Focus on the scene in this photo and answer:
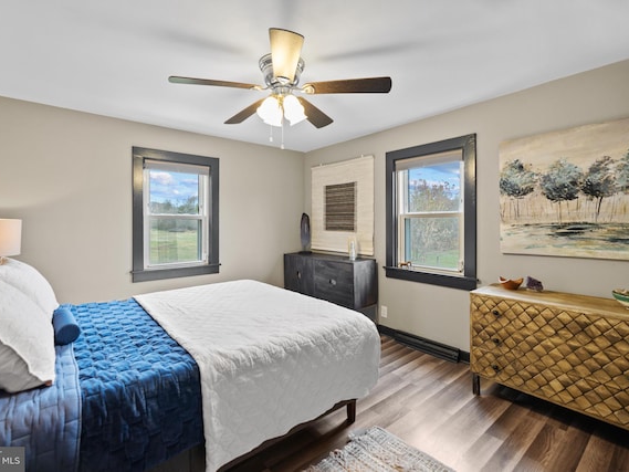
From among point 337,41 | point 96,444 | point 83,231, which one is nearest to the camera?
point 96,444

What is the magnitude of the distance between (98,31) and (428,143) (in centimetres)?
294

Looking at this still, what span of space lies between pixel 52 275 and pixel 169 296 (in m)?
1.29

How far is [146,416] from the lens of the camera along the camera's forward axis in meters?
1.24

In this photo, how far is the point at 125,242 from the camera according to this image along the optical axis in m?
3.23

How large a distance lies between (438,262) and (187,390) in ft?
9.22

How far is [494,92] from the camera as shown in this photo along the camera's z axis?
8.92 ft

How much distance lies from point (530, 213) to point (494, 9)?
1622mm

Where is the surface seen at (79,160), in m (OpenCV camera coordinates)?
(-2.32, -0.74, 2.93)

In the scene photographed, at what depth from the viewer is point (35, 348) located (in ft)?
4.03

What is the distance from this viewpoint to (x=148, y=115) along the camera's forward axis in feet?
10.1

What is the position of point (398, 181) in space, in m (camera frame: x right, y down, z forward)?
(0.97, -0.63, 3.66)

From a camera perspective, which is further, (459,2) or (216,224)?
(216,224)

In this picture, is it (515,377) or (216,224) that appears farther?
(216,224)

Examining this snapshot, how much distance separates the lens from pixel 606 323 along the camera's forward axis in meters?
1.93

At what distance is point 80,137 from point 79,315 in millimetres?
1881

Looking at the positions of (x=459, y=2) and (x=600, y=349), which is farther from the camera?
(x=600, y=349)

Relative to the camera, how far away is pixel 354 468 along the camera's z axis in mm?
1708

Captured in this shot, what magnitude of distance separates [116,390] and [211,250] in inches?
107

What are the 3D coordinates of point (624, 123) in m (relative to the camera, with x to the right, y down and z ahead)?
(2.12, -0.77, 2.21)

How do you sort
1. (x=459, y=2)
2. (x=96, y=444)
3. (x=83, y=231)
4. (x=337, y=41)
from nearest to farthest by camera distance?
(x=96, y=444), (x=459, y=2), (x=337, y=41), (x=83, y=231)

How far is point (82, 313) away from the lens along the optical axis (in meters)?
2.10

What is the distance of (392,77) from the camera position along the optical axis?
7.88 ft
